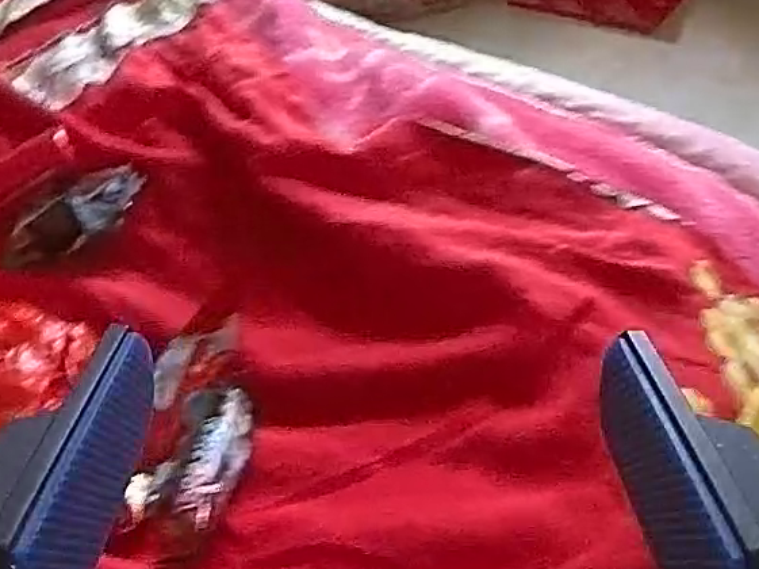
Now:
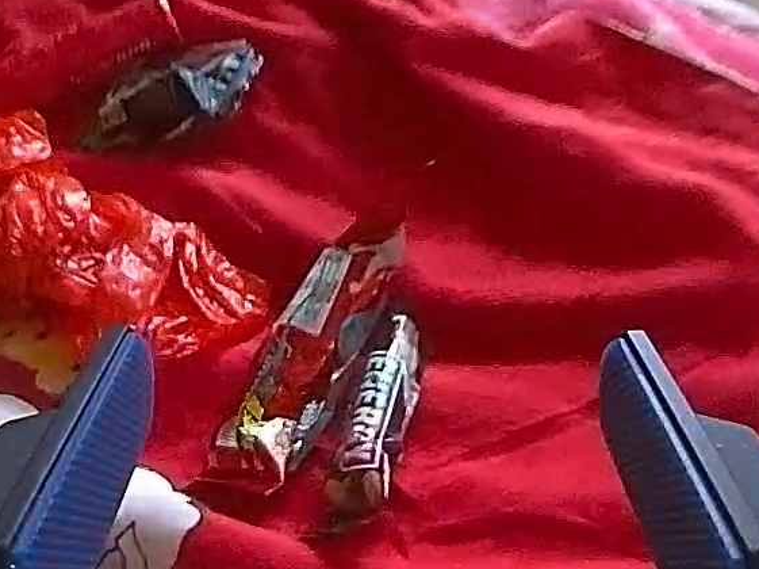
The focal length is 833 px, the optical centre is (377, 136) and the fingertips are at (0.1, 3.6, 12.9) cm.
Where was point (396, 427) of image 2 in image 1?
[220, 478]
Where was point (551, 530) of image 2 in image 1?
[352, 558]
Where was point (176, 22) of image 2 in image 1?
[72, 153]
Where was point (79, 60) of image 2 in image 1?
out of view
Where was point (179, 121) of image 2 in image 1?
[75, 238]
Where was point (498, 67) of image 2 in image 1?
[329, 173]
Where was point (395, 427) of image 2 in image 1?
[220, 478]
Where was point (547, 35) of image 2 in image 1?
[373, 141]
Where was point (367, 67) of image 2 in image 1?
[223, 181]
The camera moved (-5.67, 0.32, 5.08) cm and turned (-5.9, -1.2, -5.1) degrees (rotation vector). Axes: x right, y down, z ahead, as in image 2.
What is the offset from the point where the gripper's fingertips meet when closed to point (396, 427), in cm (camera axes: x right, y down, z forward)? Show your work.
Same point in image 1: (220, 478)
Lens distortion: too large to triangulate
Depth ~ 20.0 cm
Right of the camera ~ 0.5 cm
Down from the camera ~ 7.3 cm
Offset = (right, down, depth) - fingertips = (0.5, 7.3, 20.0) - (0.1, 3.6, 12.9) = (0.4, 3.7, 7.1) cm
Between the fingers? no
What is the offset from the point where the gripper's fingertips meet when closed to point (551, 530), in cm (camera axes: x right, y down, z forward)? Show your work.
Same point in image 1: (352, 558)
Lens distortion: too large to triangulate
Depth ~ 18.6 cm
Right of the camera ~ 4.3 cm
Down from the camera ~ 9.7 cm
Offset = (right, down, depth) - fingertips = (4.3, 9.7, 18.6) - (0.1, 3.6, 12.9) = (4.2, 6.1, 5.7) cm
Between the fingers? no
